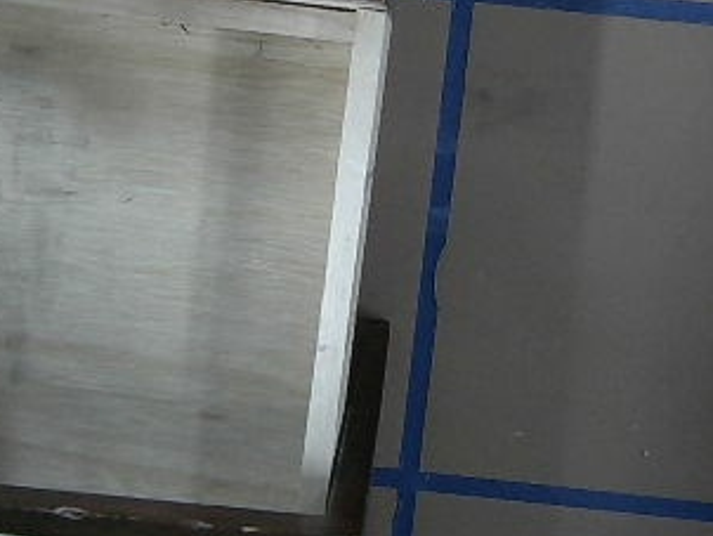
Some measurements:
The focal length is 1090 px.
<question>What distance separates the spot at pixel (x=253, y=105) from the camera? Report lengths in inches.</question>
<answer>Approximately 15.3 inches.</answer>
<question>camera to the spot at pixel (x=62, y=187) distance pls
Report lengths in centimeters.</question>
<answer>Roughly 40.2 centimeters from the viewpoint.</answer>
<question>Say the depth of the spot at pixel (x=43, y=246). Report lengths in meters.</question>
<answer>It's roughly 0.408 meters from the lens.</answer>
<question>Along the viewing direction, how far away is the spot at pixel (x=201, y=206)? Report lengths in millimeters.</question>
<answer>Close to 400 millimeters.</answer>
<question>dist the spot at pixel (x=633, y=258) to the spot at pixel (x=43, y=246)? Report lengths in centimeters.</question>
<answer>Roughly 26.7 centimeters.</answer>
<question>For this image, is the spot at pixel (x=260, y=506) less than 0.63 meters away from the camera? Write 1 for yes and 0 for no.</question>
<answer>1</answer>
